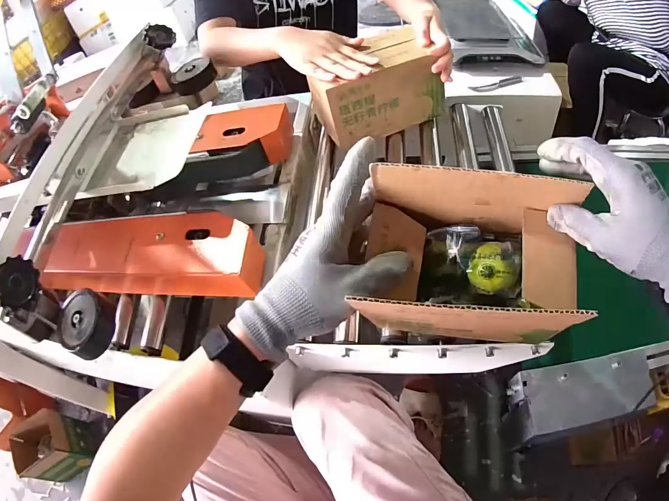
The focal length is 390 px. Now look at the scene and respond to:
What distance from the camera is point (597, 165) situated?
0.804 ft

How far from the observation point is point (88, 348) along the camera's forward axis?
37.0 cm

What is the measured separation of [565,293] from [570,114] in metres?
1.068

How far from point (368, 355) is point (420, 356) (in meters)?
0.057

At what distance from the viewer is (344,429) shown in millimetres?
456

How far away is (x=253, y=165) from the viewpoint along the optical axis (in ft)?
1.967

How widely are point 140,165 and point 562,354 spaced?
2.124 ft

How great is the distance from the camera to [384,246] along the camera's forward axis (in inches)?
13.15

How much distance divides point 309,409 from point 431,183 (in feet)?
1.101

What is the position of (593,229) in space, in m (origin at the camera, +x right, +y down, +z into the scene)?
(0.195, -0.016, 0.251)

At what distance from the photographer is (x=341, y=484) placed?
440mm

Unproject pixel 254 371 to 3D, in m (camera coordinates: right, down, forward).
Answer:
(-0.064, 0.094, 0.293)

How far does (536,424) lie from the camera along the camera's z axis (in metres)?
0.451

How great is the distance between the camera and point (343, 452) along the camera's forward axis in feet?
1.457

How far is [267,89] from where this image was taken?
876 millimetres

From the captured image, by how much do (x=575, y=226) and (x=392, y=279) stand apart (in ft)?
0.508

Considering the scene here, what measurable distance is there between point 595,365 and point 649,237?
1.180ft

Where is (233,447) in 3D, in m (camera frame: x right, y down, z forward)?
(-0.168, 0.312, 0.558)
